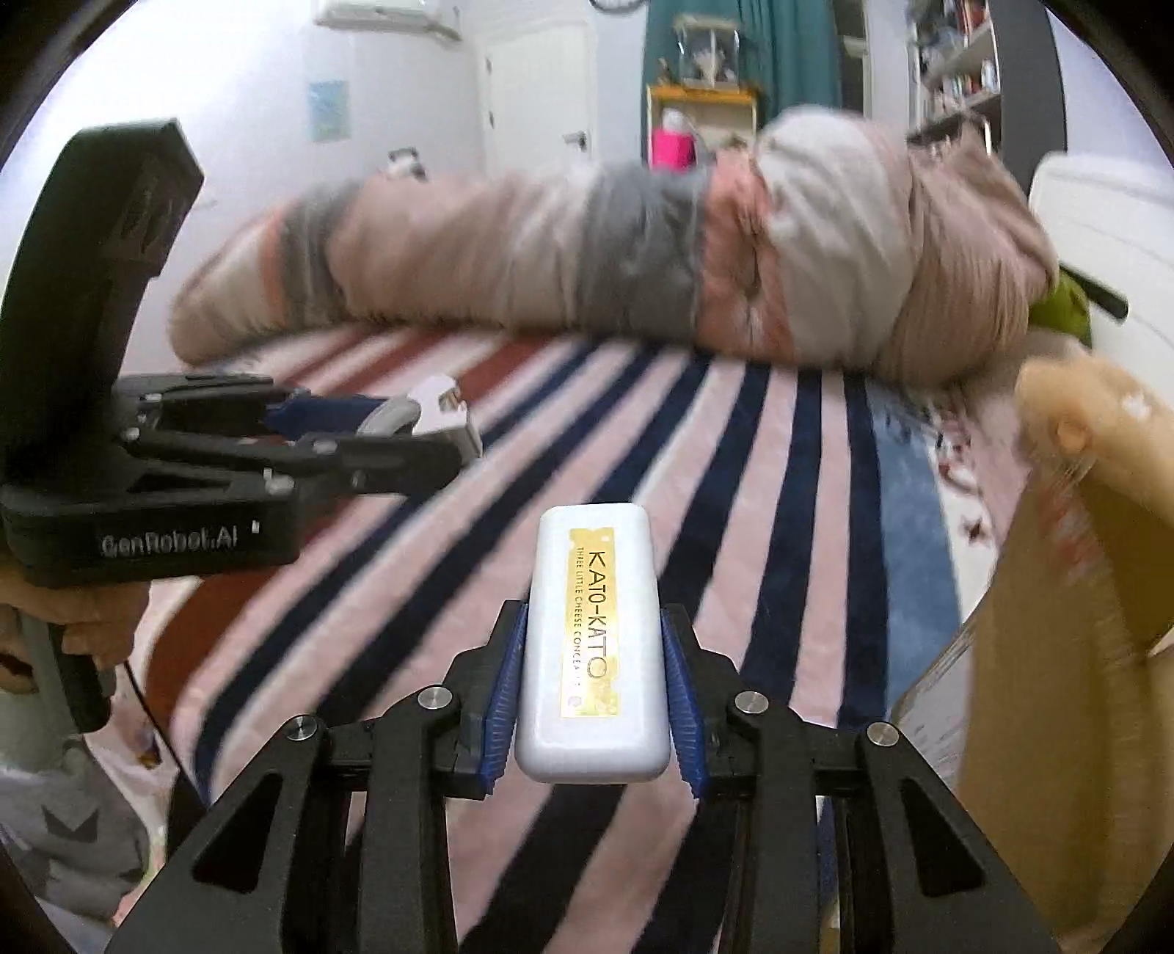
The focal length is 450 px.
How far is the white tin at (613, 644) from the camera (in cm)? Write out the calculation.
True span ~ 3.3 cm
Edge pixels: (524, 648), (662, 642)
Apparent span = sqrt((662 - 524)**2 + (648 - 642)**2) = 138 px
Distance = focal length * true span / apparent span = 450 * 3.3 / 138 = 10.8 cm
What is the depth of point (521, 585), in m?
0.282
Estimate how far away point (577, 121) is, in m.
2.240
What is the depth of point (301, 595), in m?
0.269
